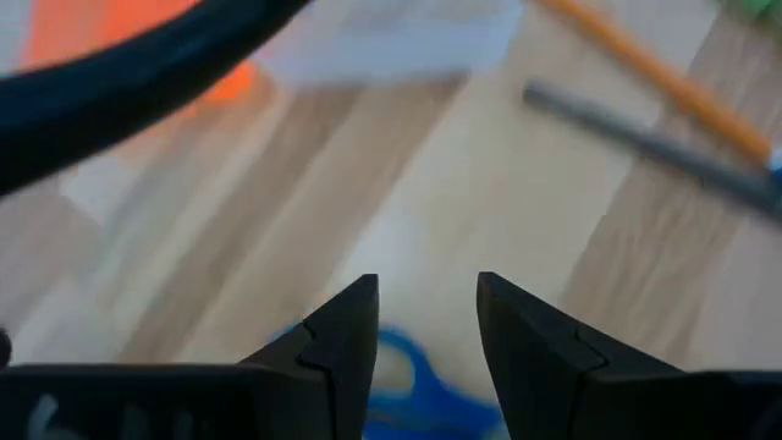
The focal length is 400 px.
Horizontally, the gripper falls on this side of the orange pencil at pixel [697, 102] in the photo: left
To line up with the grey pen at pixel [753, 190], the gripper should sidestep right.
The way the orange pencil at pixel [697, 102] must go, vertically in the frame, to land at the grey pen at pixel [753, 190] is down.
